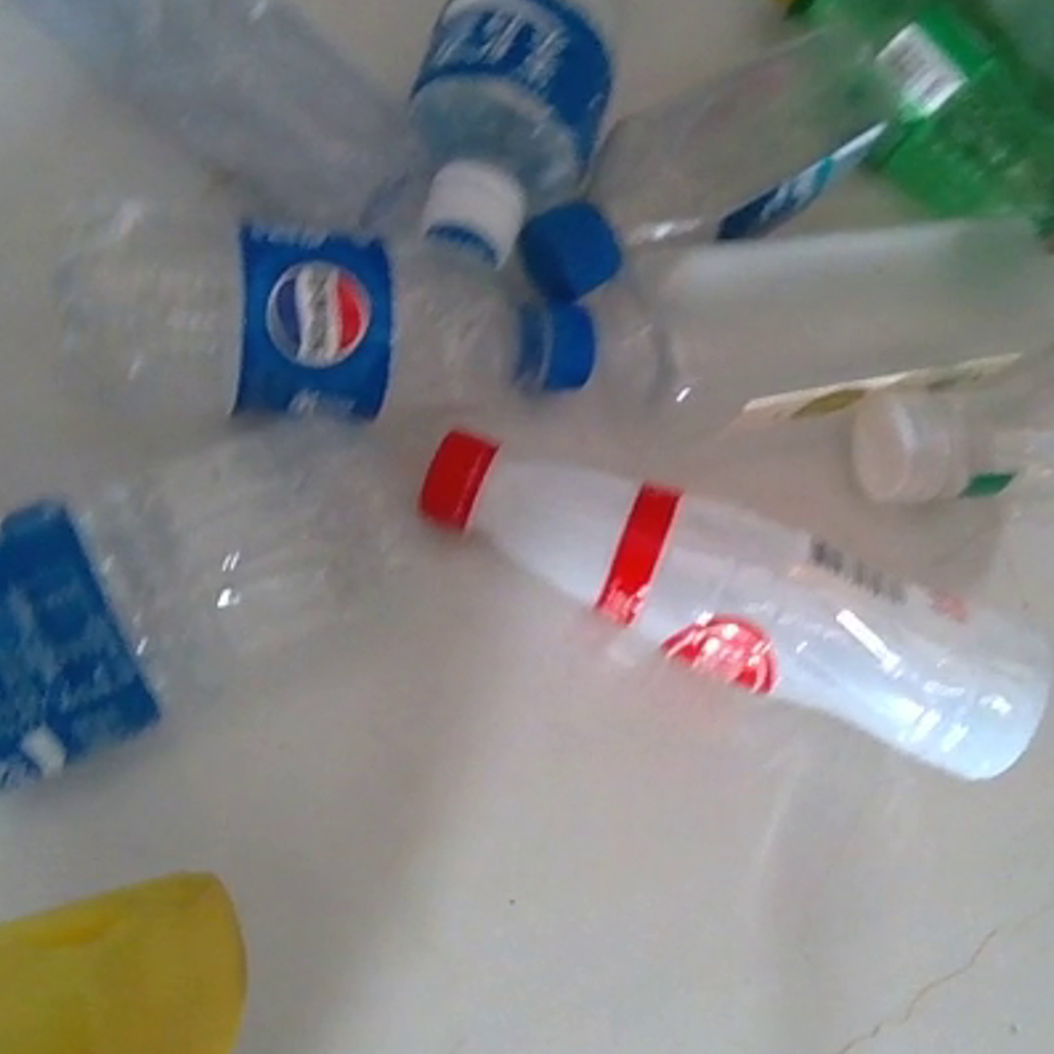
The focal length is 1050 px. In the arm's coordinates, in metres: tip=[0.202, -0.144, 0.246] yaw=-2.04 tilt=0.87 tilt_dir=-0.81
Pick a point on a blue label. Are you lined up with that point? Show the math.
Blue label: at (1, 646)
Going straight down, the gripper lands at: (379, 929)
Gap right in the picture ≈ -0.094 m
Gap up in the picture ≈ 0.059 m
Picture right, in the arm's axes = (cos(yaw), sin(yaw)) = (cos(-2.04), sin(-2.04)) = (-0.452, -0.892)
Picture up, in the arm's axes = (-sin(yaw), cos(yaw)) = (0.892, -0.452)
Move = gap right × picture right + gap up × picture up = -0.094 × (-0.452, -0.892) + 0.059 × (0.892, -0.452) = (0.095, 0.057) m
Goal = tip + move = (0.202, -0.144) + (0.095, 0.057) = (0.297, -0.087) m
Length of the move = √(0.095² + 0.057²) = 0.111 m
Lined up (within 0.02 m)? 0.111 ≥ 0.02, so no
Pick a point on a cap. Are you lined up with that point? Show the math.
Cap: at (574, 253)
Going straight down, the gripper lands at: (379, 929)
Gap right in the picture ≈ 0.041 m
Gap up in the picture ≈ 0.207 m
Picture right, in the arm's axes = (cos(yaw), sin(yaw)) = (cos(-2.04), sin(-2.04)) = (-0.452, -0.892)
Picture up, in the arm's axes = (-sin(yaw), cos(yaw)) = (0.892, -0.452)
Move = gap right × picture right + gap up × picture up = 0.041 × (-0.452, -0.892) + 0.207 × (0.892, -0.452) = (0.166, -0.130) m
Goal = tip + move = (0.202, -0.144) + (0.166, -0.130) = (0.368, -0.274) m
Length of the move = √(0.166² + (-0.130)²) = 0.211 m
Lined up (within 0.02 m)? 0.211 ≥ 0.02, so no
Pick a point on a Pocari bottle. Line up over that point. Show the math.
Pocari bottle: at (521, 67)
Going straight down, the gripper lands at: (379, 929)
Gap right in the picture ≈ 0.015 m
Gap up in the picture ≈ 0.253 m
Picture right, in the arm's axes = (cos(yaw), sin(yaw)) = (cos(-2.04), sin(-2.04)) = (-0.452, -0.892)
Picture up, in the arm's axes = (-sin(yaw), cos(yaw)) = (0.892, -0.452)
Move = gap right × picture right + gap up × picture up = 0.015 × (-0.452, -0.892) + 0.253 × (0.892, -0.452) = (0.219, -0.128) m
Goal = tip + move = (0.202, -0.144) + (0.219, -0.128) = (0.421, -0.272) m
Length of the move = √(0.219² + (-0.128)²) = 0.254 m
Lined up before the move (within 0.02 m)? 0.254 ≥ 0.02, so no
